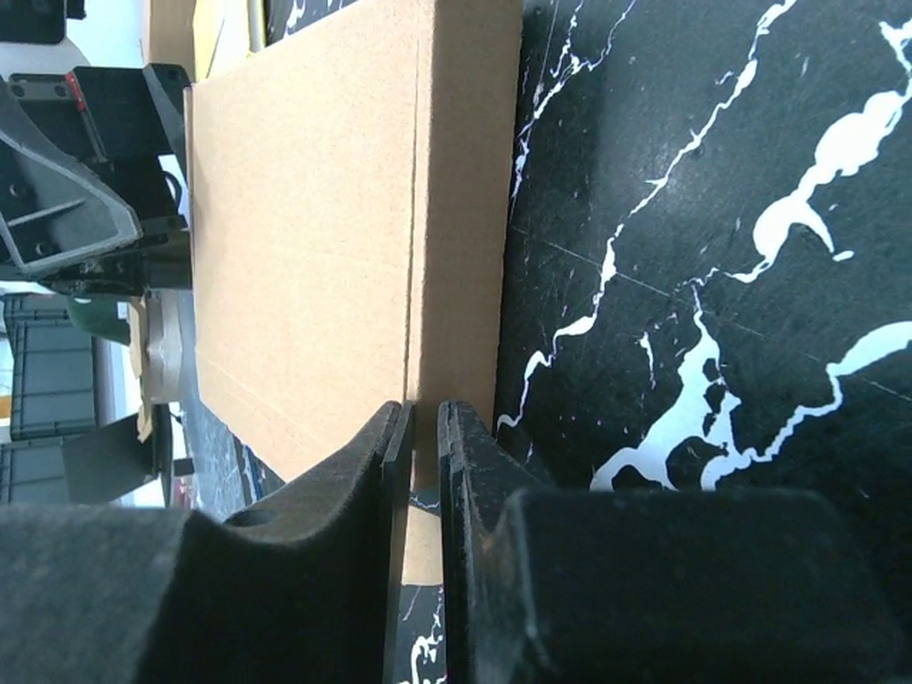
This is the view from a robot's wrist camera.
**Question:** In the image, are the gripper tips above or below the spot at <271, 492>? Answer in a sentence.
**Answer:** In the image, the gripper tips are above the spot at <271, 492>.

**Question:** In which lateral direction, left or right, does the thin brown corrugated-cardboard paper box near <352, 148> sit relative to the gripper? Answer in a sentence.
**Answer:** For the thin brown corrugated-cardboard paper box near <352, 148>, it's left.

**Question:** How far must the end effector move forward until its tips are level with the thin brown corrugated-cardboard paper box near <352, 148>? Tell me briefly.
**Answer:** Around 6.5 centimetres to go.

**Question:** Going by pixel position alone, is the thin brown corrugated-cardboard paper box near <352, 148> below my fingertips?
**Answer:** No.

